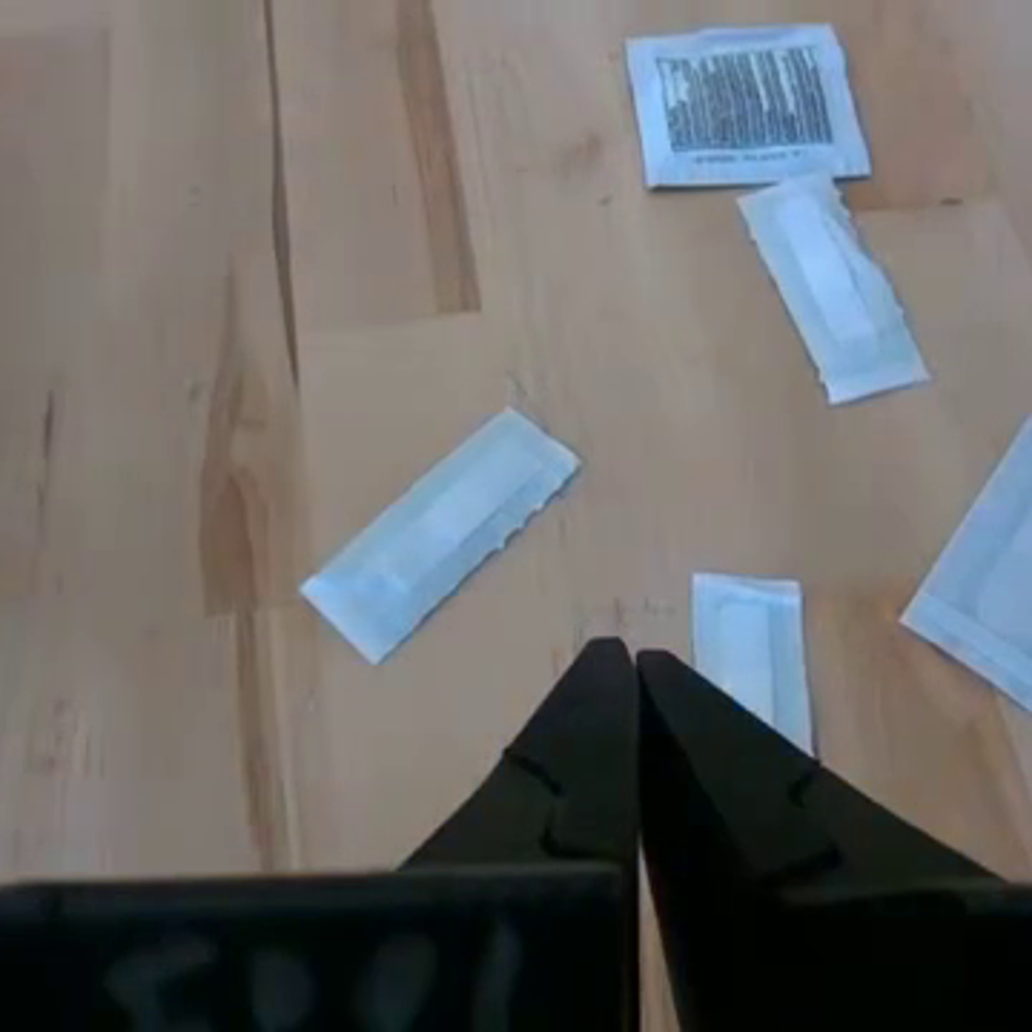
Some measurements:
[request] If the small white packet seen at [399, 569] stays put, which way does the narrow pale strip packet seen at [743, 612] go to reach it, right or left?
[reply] Left.
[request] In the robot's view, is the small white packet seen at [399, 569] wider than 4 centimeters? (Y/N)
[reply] N.
